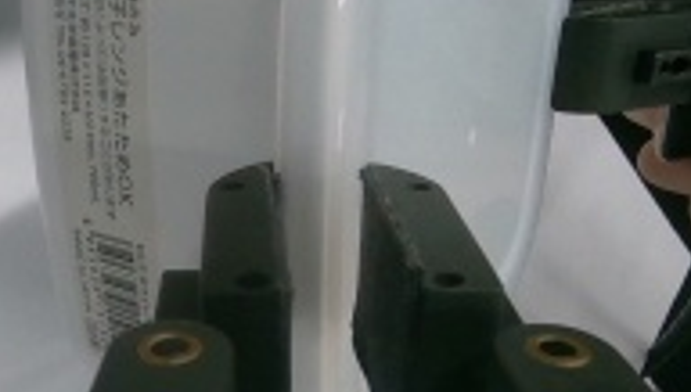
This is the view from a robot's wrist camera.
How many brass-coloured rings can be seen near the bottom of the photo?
Two
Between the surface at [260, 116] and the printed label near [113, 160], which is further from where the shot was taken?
printed label near [113, 160]
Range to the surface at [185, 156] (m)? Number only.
0.142
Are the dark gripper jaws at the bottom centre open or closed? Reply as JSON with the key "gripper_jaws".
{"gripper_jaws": "open"}
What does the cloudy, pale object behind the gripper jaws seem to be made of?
It seems to be made of translucent plastic.
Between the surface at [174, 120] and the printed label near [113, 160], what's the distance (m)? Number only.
0.021
